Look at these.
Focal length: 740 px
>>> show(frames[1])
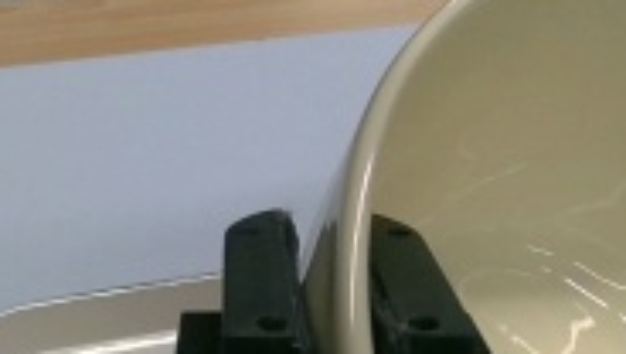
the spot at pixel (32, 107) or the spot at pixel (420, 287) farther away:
spot at pixel (32, 107)
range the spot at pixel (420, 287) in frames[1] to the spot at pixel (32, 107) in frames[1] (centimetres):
27.8
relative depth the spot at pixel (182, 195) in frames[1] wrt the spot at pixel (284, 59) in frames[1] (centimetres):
-7.6
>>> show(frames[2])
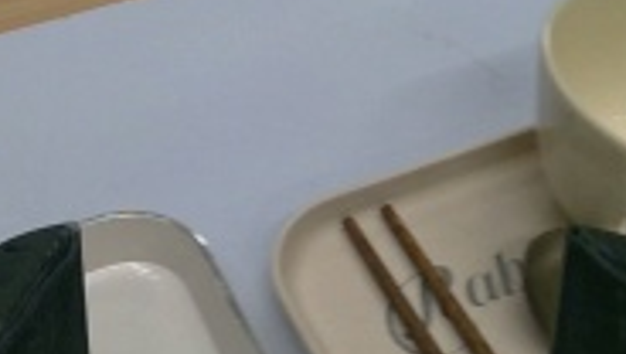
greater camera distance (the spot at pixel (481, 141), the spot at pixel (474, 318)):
spot at pixel (481, 141)
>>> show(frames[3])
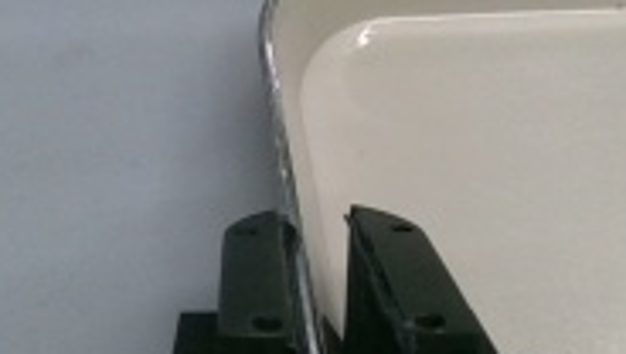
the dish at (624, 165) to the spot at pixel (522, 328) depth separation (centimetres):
2.1
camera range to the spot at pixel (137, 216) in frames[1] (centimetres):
28.1
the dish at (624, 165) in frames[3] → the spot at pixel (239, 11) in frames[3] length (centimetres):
7.6
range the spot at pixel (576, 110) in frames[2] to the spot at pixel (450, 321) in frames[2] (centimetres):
7.3
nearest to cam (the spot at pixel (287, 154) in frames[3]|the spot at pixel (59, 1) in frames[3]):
spot at pixel (287, 154) in frames[3]
